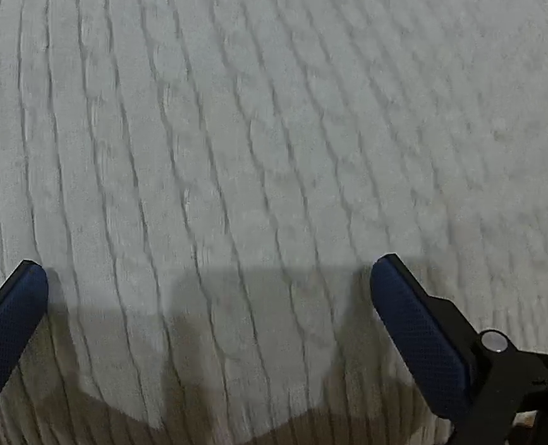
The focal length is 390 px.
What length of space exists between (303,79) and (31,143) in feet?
0.336

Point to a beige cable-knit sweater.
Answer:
(243,93)

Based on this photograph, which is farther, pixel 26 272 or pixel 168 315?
pixel 168 315

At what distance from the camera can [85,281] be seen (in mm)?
112

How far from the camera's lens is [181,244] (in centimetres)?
12.0

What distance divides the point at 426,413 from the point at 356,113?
0.115 m

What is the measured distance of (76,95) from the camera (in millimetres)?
121

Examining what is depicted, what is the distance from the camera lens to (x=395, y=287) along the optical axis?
4.26 inches

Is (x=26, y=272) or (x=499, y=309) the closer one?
(x=26, y=272)

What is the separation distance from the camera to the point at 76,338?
0.109m

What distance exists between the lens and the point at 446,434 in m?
0.126

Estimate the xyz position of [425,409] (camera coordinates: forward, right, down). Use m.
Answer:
(0.126, 0.057, 0.070)

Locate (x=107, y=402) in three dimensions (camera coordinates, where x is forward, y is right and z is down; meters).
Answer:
(0.107, -0.049, 0.059)

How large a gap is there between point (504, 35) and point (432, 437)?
194mm

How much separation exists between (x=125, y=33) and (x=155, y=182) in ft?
0.205

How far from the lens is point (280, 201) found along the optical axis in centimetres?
12.9

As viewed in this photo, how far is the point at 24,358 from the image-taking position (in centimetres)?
10.4

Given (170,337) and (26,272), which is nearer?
(26,272)
